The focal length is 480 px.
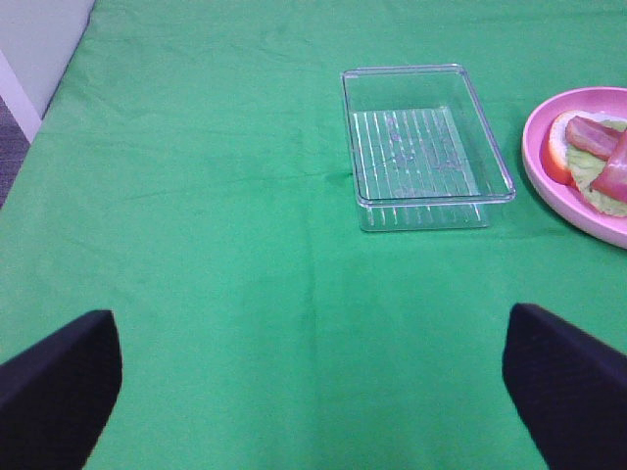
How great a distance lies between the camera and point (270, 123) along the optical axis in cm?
54.2

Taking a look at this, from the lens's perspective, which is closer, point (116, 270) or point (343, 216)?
point (116, 270)

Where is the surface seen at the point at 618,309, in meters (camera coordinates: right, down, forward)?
(0.247, 0.077, 0.392)

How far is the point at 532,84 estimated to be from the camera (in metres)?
0.578

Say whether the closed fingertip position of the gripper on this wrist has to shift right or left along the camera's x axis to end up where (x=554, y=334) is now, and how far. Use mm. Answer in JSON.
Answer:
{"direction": "right", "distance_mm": 50}

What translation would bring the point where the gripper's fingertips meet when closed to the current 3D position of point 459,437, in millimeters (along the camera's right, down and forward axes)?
(102, 121, 213)

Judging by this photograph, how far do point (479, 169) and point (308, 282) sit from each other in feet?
0.711

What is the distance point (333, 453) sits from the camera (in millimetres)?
328

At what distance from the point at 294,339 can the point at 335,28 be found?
1.492 feet

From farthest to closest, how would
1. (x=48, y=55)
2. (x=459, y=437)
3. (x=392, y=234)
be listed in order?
(x=48, y=55) > (x=392, y=234) > (x=459, y=437)

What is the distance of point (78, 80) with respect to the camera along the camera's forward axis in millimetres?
596

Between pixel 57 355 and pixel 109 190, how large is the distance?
420 mm

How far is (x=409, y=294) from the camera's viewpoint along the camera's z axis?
404 millimetres

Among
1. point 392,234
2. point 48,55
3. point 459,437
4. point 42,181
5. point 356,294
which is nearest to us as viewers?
point 459,437

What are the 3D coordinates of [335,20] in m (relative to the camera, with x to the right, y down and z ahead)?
(0.034, -0.271, 0.680)

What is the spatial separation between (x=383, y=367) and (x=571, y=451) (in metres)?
0.278

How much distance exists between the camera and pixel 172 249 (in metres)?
0.436

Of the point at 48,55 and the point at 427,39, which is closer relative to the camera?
the point at 48,55

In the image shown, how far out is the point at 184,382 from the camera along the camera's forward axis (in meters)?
0.360

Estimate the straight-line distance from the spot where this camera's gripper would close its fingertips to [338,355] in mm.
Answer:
263

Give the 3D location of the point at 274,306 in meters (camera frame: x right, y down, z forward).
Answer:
(-0.030, 0.077, 0.398)

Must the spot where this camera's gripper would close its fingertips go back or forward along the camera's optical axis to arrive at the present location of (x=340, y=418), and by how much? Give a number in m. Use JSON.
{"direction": "forward", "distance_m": 0.222}

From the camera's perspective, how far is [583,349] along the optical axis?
94 millimetres

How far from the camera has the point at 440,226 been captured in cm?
44.6

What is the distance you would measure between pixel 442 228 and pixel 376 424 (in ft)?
0.610

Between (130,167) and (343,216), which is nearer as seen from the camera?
(343,216)

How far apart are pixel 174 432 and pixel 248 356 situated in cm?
7.1
